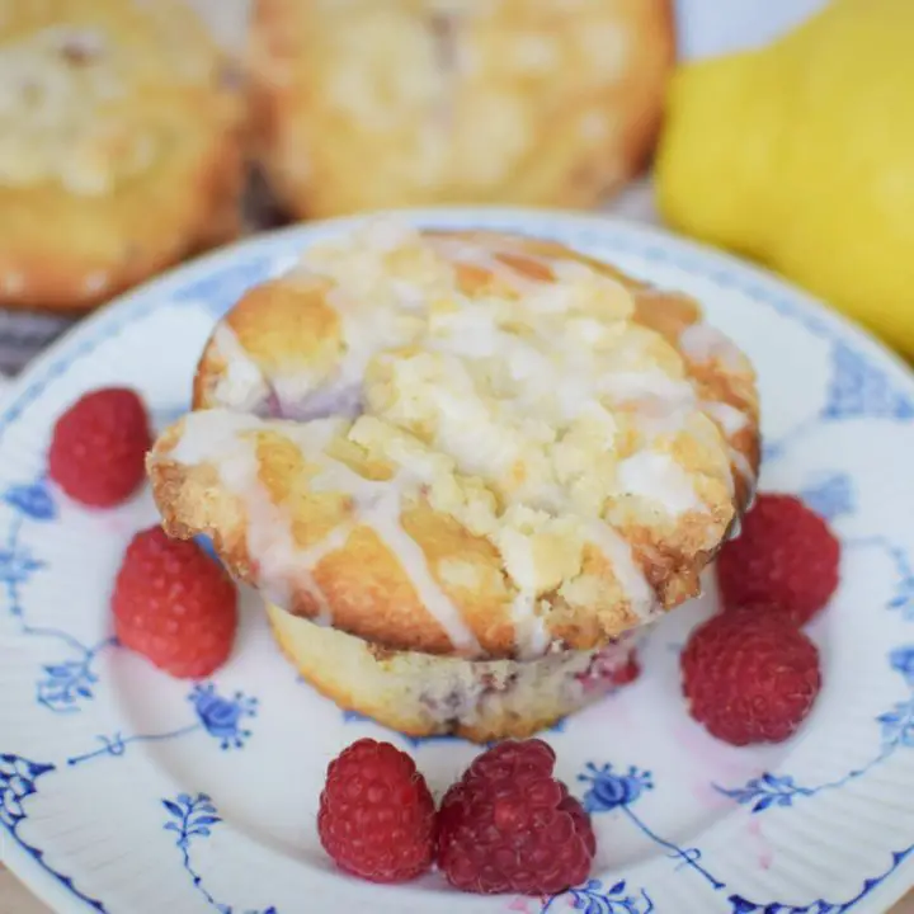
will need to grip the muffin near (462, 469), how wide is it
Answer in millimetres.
85 mm
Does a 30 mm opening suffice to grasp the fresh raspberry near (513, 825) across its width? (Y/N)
Y
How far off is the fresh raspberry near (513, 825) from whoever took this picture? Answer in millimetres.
230 mm
